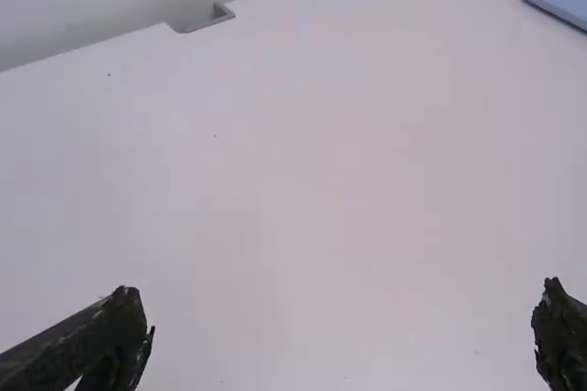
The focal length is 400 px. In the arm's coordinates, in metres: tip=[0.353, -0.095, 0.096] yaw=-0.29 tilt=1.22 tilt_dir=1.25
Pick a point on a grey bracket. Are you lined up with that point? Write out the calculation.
Grey bracket: at (219, 15)
Spot straight below the gripper: below the picture
Error right in the picture: about -0.118 m
Error up in the picture: about 0.382 m
Picture right, in the arm's axes = (cos(yaw), sin(yaw)) = (cos(-0.29), sin(-0.29)) = (0.958, -0.286)
Picture up, in the arm's axes = (-sin(yaw), cos(yaw)) = (0.286, 0.958)
Move = error right * picture right + error up * picture up = -0.118 * (0.958, -0.286) + 0.382 * (0.286, 0.958) = (-0.004, 0.400) m
Goal = tip + move = (0.353, -0.095) + (-0.004, 0.400) = (0.349, 0.305) m
Distance to move = sqrt((-0.004)^2 + 0.400^2) = 0.400 m
Lined up (within 0.02 m)? 0.400 >= 0.02, so no
